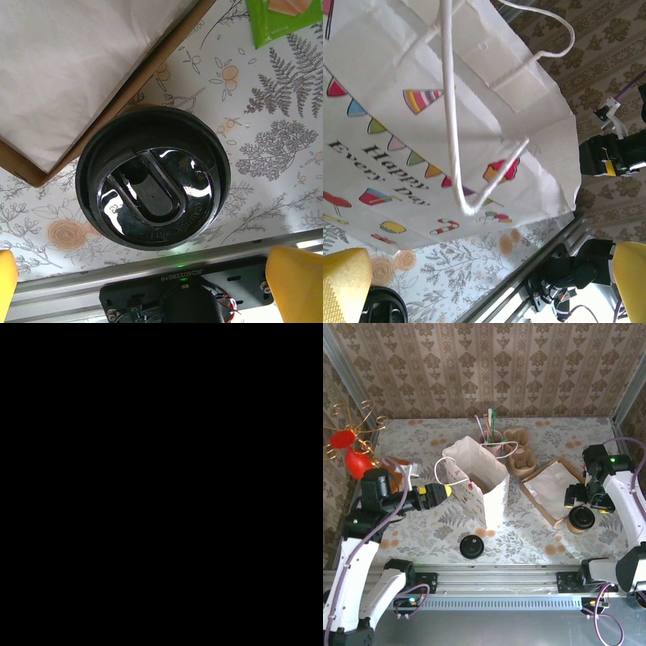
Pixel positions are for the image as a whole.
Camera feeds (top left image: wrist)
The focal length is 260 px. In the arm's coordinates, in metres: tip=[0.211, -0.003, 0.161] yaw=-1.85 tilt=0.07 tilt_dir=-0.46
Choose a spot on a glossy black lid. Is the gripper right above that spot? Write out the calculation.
Glossy black lid: pixel (153, 185)
Going straight down, the gripper lands at: (139, 196)
Offset right in the image ≈ 0.008 m
Offset up in the image ≈ 0.006 m
Image right, in the arm's axes = (cos(yaw), sin(yaw)) = (cos(-1.85), sin(-1.85)) = (-0.276, -0.961)
Image up, in the arm's axes = (-sin(yaw), cos(yaw)) = (0.961, -0.276)
Move = offset right · image right + offset up · image up = 0.008 · (-0.276, -0.961) + 0.006 · (0.961, -0.276) = (0.004, -0.009) m
Goal = tip + move = (0.211, -0.003) + (0.004, -0.009) = (0.215, -0.012) m
Distance to move = √(0.004² + (-0.009)²) = 0.010 m
Lined up (within 0.02 m)? 0.010 < 0.02, so yes
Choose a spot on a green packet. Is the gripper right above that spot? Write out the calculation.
Green packet: pixel (291, 17)
Going straight down, the gripper lands at: (139, 196)
Offset right in the image ≈ 0.116 m
Offset up in the image ≈ 0.095 m
Image right, in the arm's axes = (cos(yaw), sin(yaw)) = (cos(-1.85), sin(-1.85)) = (-0.276, -0.961)
Image up, in the arm's axes = (-sin(yaw), cos(yaw)) = (0.961, -0.276)
Move = offset right · image right + offset up · image up = 0.116 · (-0.276, -0.961) + 0.095 · (0.961, -0.276) = (0.059, -0.138) m
Goal = tip + move = (0.211, -0.003) + (0.059, -0.138) = (0.270, -0.141) m
Distance to move = √(0.059² + (-0.138)²) = 0.150 m
Lined up (within 0.02 m)? 0.150 ≥ 0.02, so no
